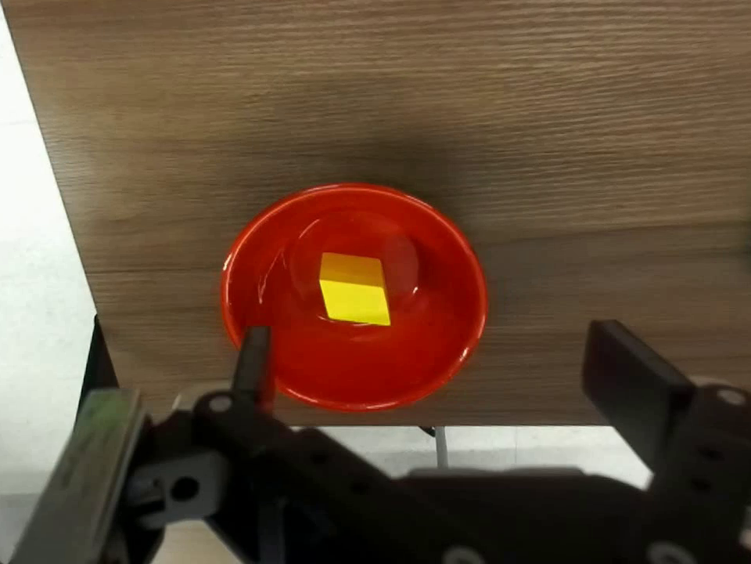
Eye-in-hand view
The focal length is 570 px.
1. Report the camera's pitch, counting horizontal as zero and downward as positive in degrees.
62
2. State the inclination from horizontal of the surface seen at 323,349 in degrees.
48
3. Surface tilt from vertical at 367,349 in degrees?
39
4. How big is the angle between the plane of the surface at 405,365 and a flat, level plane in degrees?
64
